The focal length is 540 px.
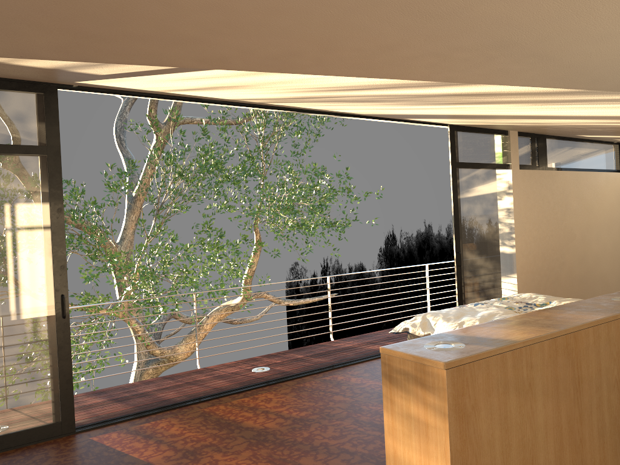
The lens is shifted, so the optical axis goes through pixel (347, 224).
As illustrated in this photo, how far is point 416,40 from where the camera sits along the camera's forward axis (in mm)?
2305

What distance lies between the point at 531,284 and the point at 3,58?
6198mm

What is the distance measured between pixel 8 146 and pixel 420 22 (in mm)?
2991

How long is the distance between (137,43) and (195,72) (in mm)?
489

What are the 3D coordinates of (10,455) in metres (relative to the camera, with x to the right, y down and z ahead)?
(-2.19, 1.50, 3.48)

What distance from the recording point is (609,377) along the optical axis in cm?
219

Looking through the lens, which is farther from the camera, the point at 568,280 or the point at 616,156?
the point at 616,156

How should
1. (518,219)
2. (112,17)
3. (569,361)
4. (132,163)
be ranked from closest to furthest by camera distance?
(569,361) → (112,17) → (518,219) → (132,163)

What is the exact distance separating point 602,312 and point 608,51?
3.73 feet

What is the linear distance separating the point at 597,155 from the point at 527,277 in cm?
267

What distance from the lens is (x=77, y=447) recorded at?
3.57 m

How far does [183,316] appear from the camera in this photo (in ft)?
47.8

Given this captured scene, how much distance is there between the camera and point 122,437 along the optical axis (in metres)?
3.70

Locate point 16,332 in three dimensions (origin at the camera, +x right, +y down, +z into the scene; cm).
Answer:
(-224, 73, 362)

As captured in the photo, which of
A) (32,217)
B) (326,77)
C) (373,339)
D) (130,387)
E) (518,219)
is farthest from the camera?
(518,219)

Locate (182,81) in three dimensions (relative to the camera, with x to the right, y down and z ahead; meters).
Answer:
(-1.03, -0.89, 3.33)

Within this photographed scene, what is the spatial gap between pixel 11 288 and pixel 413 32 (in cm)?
314

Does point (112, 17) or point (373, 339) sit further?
point (373, 339)

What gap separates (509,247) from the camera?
681 cm

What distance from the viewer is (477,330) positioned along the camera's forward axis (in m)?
2.06

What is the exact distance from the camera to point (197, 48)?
248 centimetres

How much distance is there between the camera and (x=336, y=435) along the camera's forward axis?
356 cm

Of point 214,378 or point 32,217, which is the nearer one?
point 32,217
